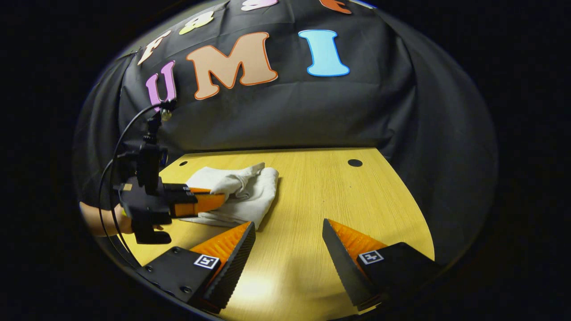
1. From where this photo was taken, how far away is the point at x=346, y=188? (in cm)
About 38 cm.
2. What is the distance between the camera and the point at x=296, y=176? (in cm)
About 46 cm.
3. Tell me the distance from the viewpoint to the point at x=356, y=255. (in cm)
About 8 cm.
4. Does the point at x=225, y=252 lie farther from the camera than the point at x=240, y=77? Write 1 for yes and 0 for no.
0
